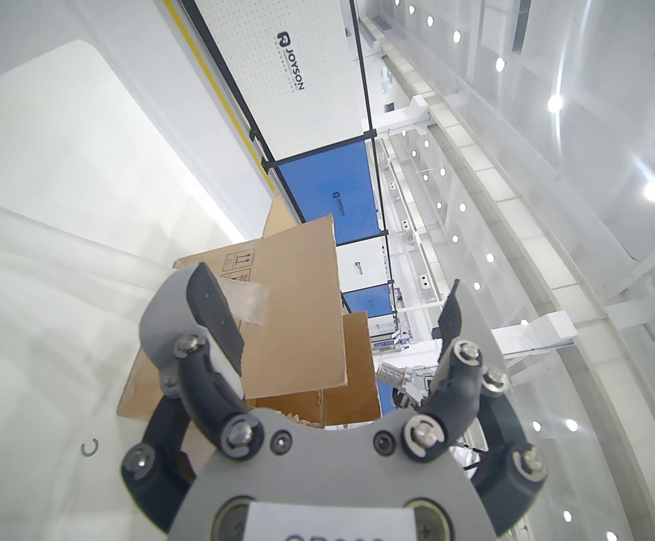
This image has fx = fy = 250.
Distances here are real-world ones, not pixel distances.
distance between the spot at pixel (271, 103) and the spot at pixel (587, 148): 4.81 m
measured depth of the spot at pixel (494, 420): 0.07 m
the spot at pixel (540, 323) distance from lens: 4.13 m
